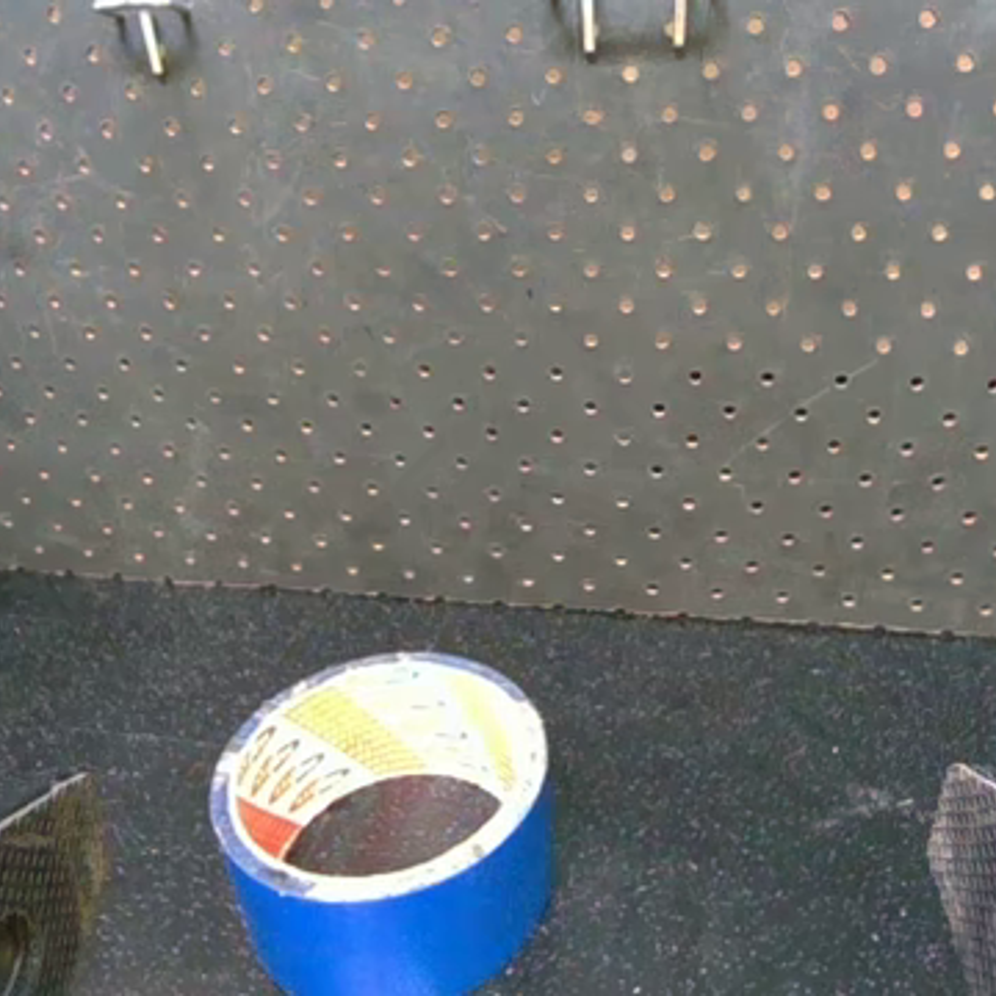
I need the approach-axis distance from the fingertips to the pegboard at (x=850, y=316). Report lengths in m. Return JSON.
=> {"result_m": 0.235}
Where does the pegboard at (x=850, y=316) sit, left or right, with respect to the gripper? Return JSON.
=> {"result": "right"}
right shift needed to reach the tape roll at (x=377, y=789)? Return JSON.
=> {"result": false}
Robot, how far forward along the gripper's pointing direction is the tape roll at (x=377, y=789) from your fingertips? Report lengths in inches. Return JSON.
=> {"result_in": 5.8}
